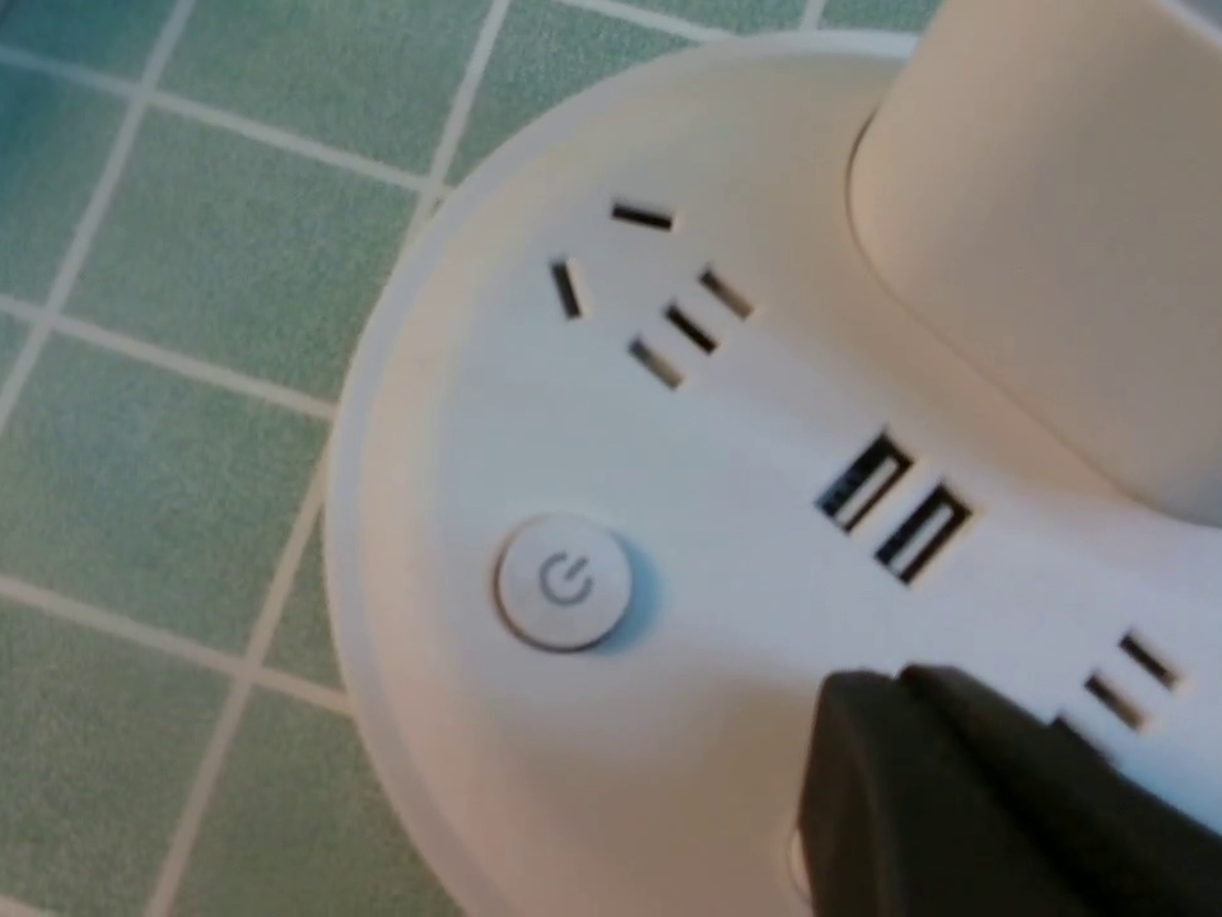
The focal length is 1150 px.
<question>will need to grip the round power button, how wide is it
Give it in millimeters. Format: JSON</question>
<answer>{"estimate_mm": 15}</answer>
<question>How far does the round power button lie from the point of view of this shot? Give it in millimeters. Format: JSON</question>
<answer>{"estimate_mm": 131}</answer>
